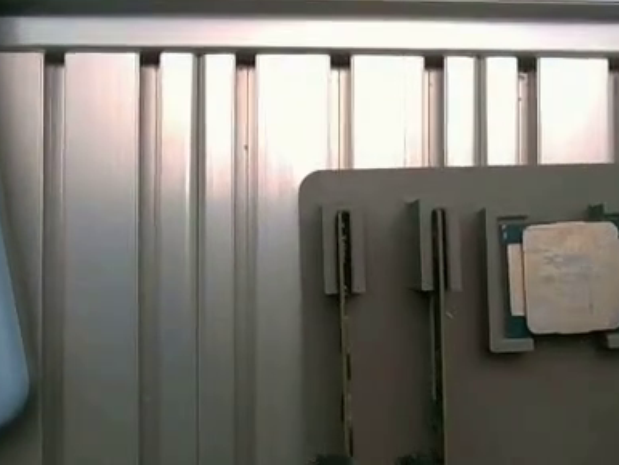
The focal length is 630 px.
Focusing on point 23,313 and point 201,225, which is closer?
point 23,313

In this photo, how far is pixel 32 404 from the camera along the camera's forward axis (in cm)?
26.1

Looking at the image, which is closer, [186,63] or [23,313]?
[23,313]

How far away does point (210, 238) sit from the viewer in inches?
10.47

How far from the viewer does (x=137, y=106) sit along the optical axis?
0.885 ft

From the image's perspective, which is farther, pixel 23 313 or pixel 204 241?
pixel 204 241

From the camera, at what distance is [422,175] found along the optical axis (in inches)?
10.26

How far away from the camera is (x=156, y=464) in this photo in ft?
0.85

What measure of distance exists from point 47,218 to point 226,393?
0.10 meters

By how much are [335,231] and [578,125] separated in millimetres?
118

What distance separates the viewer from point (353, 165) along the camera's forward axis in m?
0.27

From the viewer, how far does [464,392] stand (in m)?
0.25

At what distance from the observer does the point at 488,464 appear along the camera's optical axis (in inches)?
9.92

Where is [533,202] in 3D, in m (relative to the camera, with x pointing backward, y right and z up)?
(-0.258, 0.092, 0.012)

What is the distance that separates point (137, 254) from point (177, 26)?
98 mm

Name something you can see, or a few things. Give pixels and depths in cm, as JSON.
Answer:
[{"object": "inner ram stick", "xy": [436, 334], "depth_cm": 24.2}, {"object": "grey fixture", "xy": [558, 422], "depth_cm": 25.3}, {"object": "square silver processor", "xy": [568, 278], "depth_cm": 24.3}, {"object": "slatted aluminium desk", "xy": [141, 268], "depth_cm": 26.6}, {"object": "outer ram stick", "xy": [345, 334], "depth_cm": 24.7}]

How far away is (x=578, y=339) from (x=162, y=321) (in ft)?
0.56

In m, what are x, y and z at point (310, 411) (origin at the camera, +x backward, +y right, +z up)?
(-0.257, 0.000, -0.074)
